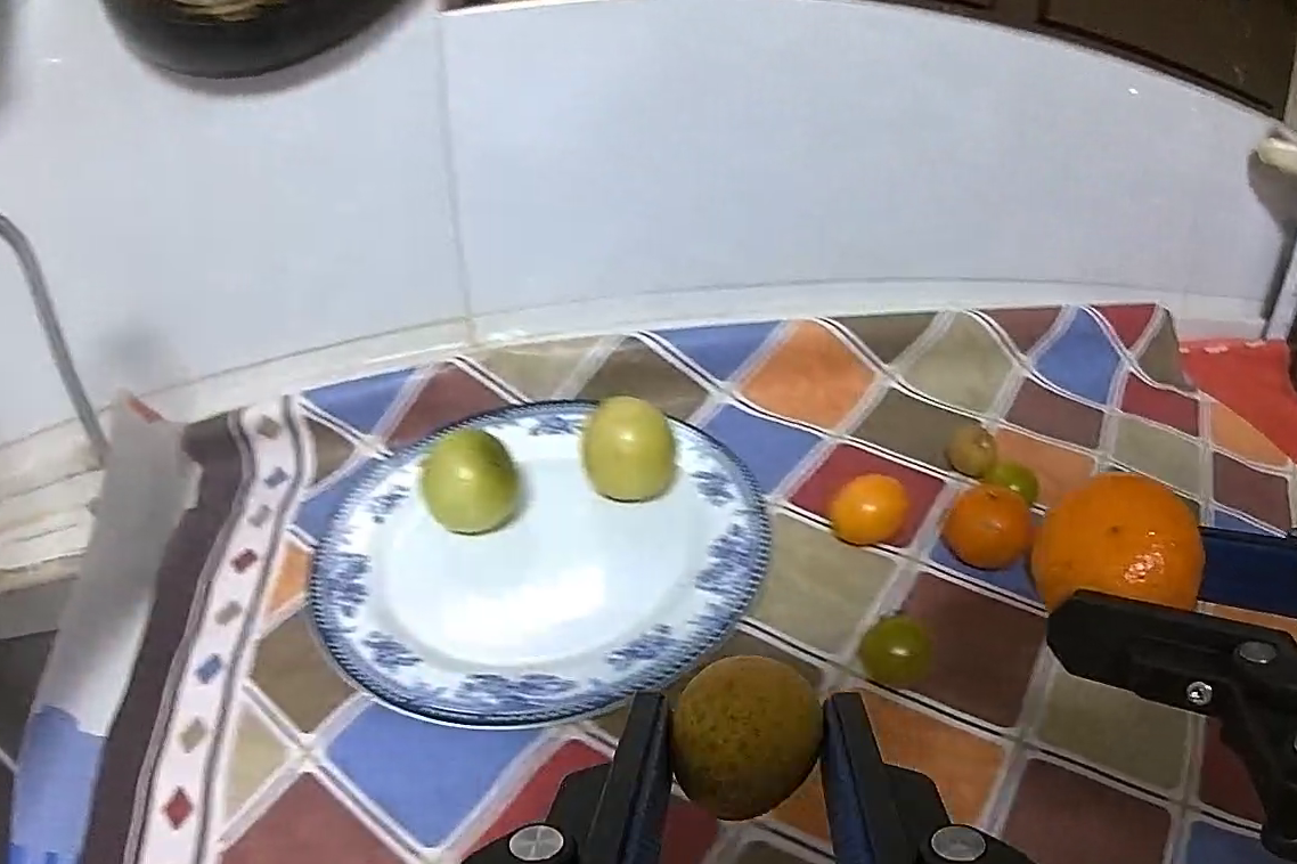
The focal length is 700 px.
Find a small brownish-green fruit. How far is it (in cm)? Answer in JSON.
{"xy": [750, 715], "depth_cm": 10.7}
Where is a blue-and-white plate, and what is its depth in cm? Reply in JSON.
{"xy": [592, 602], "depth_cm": 29.5}
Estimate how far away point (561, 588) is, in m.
0.300
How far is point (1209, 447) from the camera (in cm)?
42.1
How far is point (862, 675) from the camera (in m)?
0.272
